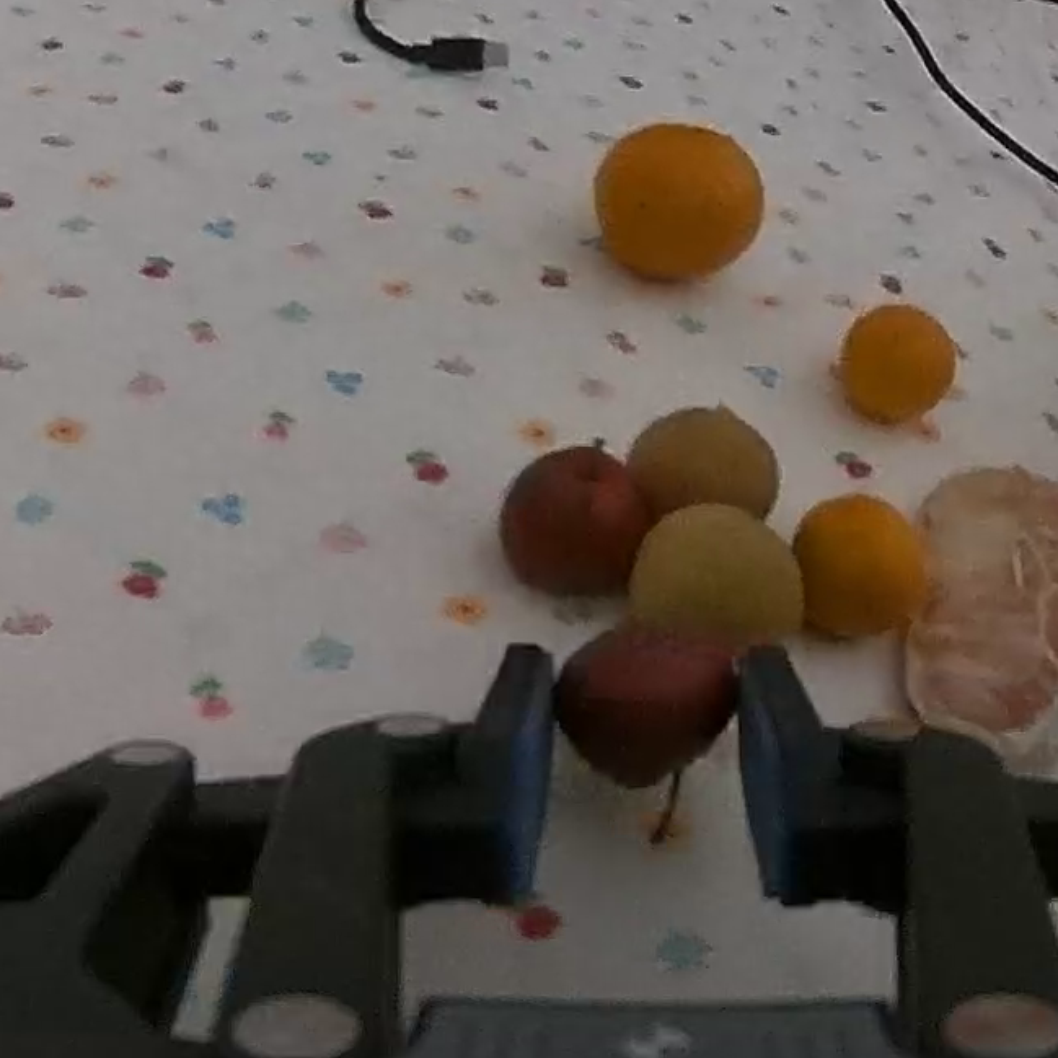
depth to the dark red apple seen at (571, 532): 19 cm.
